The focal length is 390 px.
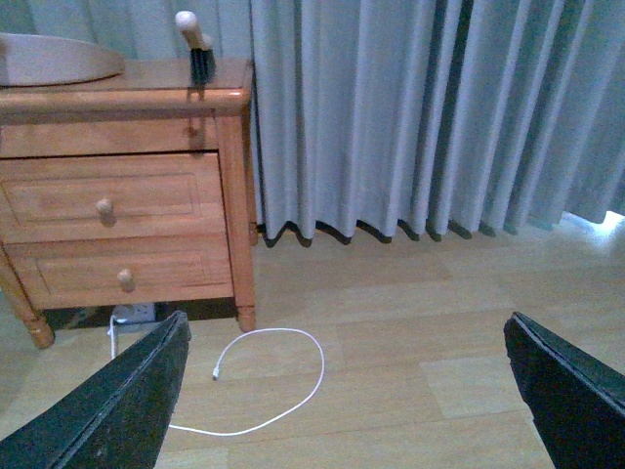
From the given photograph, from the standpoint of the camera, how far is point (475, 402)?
747 millimetres

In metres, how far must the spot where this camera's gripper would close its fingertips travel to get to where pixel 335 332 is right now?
0.823

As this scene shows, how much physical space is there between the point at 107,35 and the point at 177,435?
783 millimetres

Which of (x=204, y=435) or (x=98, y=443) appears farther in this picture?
(x=204, y=435)

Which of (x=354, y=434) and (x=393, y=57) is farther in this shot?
(x=393, y=57)

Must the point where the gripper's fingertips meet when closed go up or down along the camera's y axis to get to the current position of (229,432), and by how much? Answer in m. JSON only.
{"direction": "down", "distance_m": 0.312}

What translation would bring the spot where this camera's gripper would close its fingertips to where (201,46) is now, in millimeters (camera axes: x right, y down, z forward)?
(-183, -326, 508)

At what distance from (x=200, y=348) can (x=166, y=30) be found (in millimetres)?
684

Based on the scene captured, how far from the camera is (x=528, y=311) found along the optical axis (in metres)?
0.972

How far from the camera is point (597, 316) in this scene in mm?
958

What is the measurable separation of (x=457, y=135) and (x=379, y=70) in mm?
242

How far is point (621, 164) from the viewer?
38.37 inches

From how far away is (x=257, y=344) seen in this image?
85.6cm

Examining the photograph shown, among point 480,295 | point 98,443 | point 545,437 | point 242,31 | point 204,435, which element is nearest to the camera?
point 98,443

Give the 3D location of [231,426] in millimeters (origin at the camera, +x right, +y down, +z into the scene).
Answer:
(-142, 329, 678)

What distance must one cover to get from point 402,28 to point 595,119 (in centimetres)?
53.7

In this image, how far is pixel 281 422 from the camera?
2.278ft

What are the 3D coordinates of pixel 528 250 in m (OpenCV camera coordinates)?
(0.650, 0.035, 1.162)

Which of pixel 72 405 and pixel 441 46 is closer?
pixel 72 405

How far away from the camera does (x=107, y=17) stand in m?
0.775

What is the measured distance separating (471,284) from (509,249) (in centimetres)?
22.0

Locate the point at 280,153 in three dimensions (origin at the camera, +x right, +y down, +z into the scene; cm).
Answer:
(-7.7, -20.5, 93.8)

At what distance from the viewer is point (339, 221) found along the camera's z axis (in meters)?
1.019

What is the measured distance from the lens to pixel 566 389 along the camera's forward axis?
79 mm

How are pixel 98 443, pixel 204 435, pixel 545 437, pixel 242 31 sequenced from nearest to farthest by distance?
1. pixel 98 443
2. pixel 545 437
3. pixel 204 435
4. pixel 242 31

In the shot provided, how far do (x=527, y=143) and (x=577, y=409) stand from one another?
1049 mm

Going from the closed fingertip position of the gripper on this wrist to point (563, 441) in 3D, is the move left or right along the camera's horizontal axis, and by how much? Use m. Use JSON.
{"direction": "right", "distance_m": 0.045}
